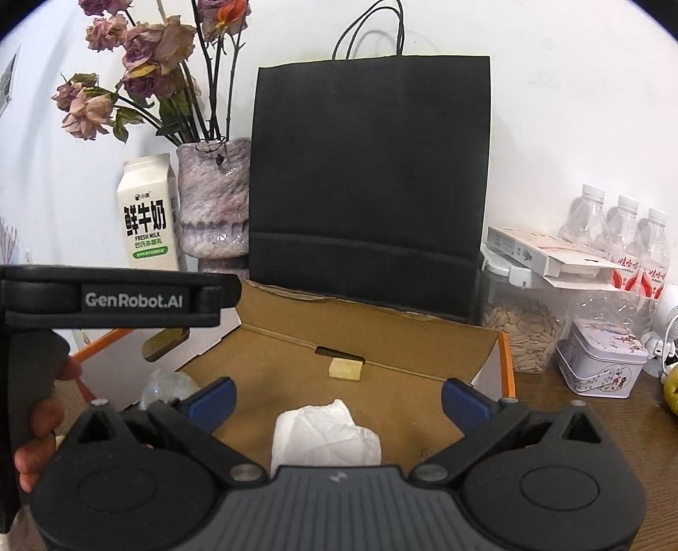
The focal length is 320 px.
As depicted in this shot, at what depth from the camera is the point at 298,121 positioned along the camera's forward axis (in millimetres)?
284

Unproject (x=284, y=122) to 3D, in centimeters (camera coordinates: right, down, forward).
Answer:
(-5.8, -19.4, 28.8)

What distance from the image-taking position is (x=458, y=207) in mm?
261

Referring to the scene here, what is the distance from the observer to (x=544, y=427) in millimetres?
74

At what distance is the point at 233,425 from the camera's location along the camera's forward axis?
25.1 centimetres

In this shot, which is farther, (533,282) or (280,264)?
(280,264)

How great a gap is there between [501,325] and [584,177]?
0.240 metres

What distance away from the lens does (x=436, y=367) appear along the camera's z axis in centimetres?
30.3

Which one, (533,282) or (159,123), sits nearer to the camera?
(533,282)

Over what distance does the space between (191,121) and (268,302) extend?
24.4 centimetres

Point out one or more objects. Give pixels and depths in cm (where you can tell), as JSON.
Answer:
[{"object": "seed jar", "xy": [526, 331], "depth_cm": 29.5}, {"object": "cardboard box", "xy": [424, 339], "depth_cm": 29.6}, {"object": "clear plastic wrapper", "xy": [170, 388]}, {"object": "tin", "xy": [602, 365], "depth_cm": 24.8}, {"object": "crumpled white tissue", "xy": [326, 437]}]

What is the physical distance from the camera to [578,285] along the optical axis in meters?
0.220

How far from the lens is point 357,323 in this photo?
1.051ft

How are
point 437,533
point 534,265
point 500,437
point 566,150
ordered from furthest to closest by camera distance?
point 566,150 > point 534,265 > point 500,437 > point 437,533

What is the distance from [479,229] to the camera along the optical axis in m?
0.262

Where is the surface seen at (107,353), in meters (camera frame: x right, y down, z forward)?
(-0.213, 0.043, 0.228)

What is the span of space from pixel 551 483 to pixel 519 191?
1.277 ft

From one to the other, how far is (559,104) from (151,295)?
0.459 m
